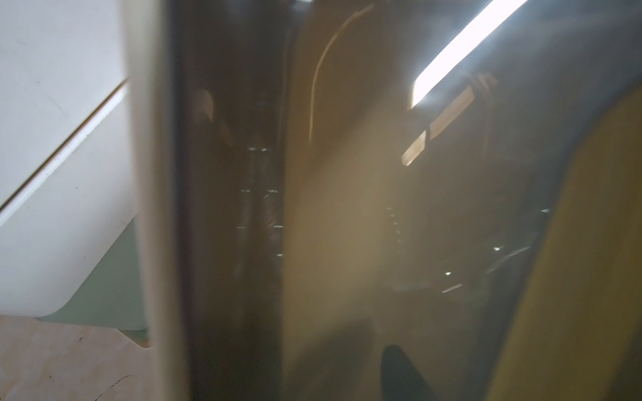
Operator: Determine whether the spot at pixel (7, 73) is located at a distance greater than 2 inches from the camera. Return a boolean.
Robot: true
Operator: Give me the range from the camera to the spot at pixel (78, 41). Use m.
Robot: 0.119 meters
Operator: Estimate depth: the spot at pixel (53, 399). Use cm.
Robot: 30.2 centimeters
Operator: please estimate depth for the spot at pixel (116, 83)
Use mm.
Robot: 140 millimeters
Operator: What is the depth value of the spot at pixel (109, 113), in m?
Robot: 0.139 meters
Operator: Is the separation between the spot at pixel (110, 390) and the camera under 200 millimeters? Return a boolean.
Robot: false
